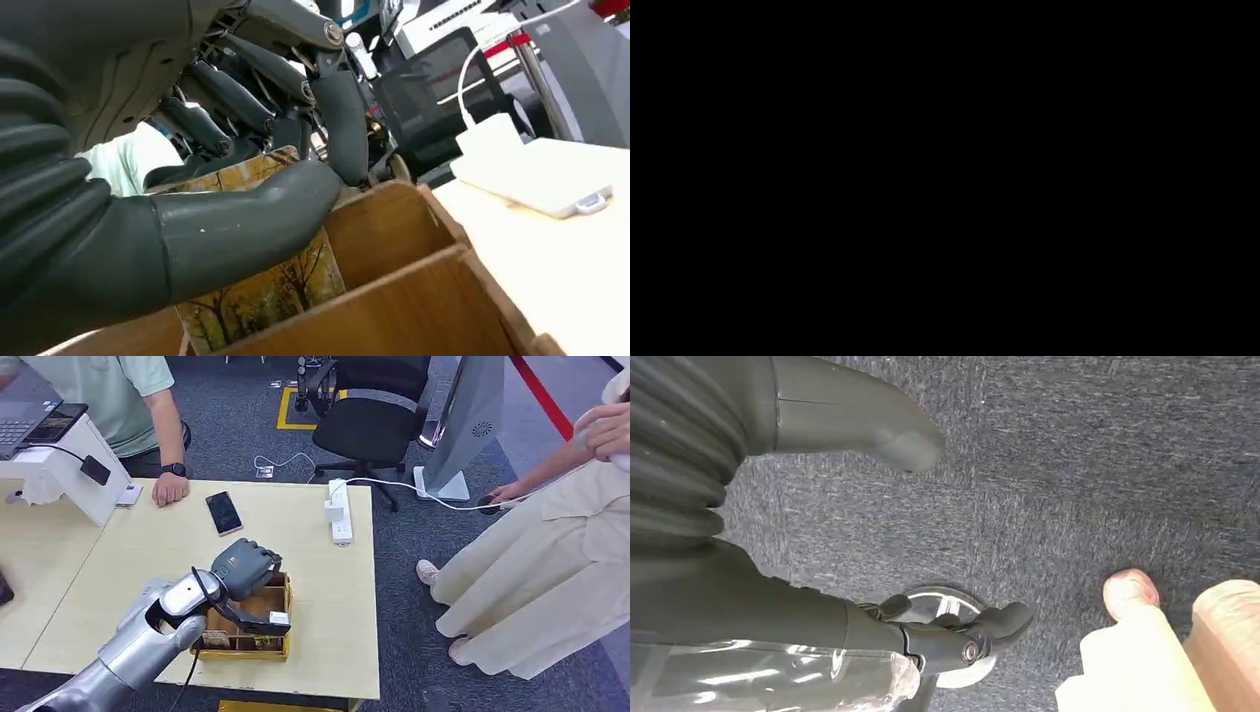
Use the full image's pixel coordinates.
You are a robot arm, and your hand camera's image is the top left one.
[INFO] the spot at column 420, row 110 distance from viewpoint: 1.24m
[INFO] the spot at column 435, row 132 camera range: 1.24m
[INFO] distance camera to the spot at column 400, row 141: 1.27m
[INFO] the spot at column 539, row 324 depth value: 0.20m
